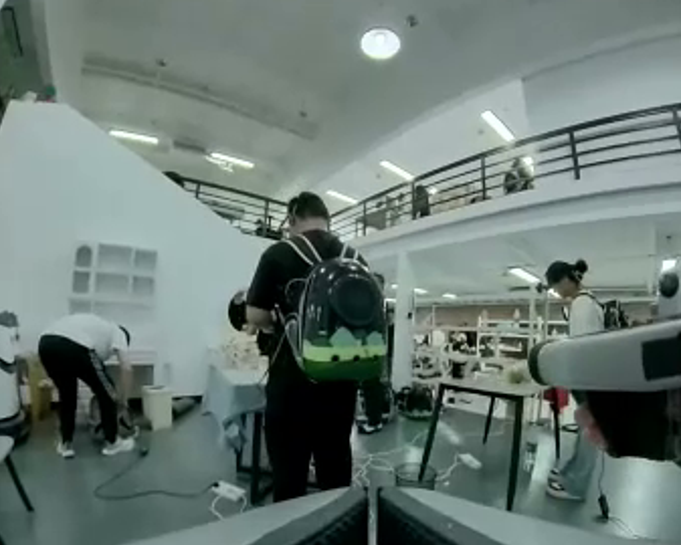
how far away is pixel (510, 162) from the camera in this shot about 5.11m
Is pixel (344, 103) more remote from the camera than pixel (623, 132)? yes
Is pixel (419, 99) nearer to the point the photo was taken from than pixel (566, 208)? no
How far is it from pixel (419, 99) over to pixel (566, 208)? about 5.36m
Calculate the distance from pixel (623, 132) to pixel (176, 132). about 10.96m
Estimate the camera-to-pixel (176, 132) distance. about 9.06m
